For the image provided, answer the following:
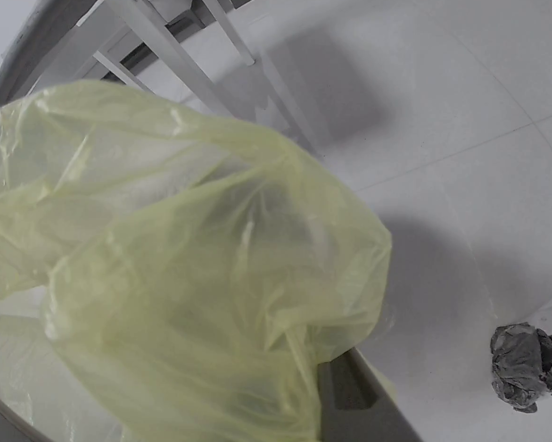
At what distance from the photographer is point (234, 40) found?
1.847ft

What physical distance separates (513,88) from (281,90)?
0.521 m

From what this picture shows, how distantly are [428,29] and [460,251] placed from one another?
535mm

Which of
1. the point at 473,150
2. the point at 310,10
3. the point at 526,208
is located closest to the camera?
the point at 526,208

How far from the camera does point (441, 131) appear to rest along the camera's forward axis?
1.151ft

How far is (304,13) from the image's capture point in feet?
2.065

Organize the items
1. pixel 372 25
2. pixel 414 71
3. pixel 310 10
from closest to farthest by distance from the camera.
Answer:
pixel 414 71
pixel 372 25
pixel 310 10

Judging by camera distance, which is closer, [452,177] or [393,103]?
[452,177]

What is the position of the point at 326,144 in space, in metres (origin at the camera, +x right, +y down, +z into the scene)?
(0.096, -0.146, 0.449)

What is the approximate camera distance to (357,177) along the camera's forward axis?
0.402 meters

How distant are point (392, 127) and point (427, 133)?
65 millimetres

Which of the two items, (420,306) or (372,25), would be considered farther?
(372,25)

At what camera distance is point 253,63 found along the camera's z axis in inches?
25.14

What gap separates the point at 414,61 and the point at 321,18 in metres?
0.365

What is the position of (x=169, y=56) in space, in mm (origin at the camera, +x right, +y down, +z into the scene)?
(-142, -204, 262)

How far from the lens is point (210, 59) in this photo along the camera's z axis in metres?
0.767

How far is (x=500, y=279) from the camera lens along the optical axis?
26.0cm

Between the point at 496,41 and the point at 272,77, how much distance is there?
572mm

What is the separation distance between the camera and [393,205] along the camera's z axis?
1.187ft

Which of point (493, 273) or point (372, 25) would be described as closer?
point (493, 273)

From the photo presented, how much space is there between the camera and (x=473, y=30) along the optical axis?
0.357 metres

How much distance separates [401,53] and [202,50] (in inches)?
30.23

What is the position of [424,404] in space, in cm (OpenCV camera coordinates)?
(19.5, 26.4, 26.4)
